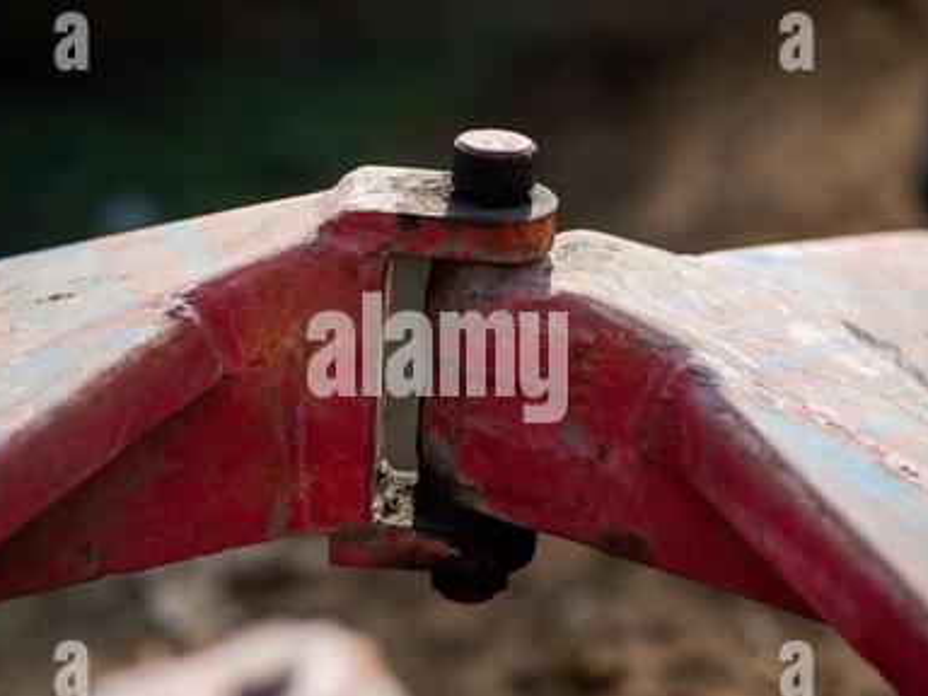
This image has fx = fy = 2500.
Q: Along the viewing direction, how far away is the bolt nut at (x=494, y=167)?
A: 95 centimetres.
Q: Along the viewing direction, how far away is point (x=786, y=334)?
A: 99 centimetres.
Q: Along the viewing direction, how far away is point (x=861, y=419)?
A: 94 centimetres.
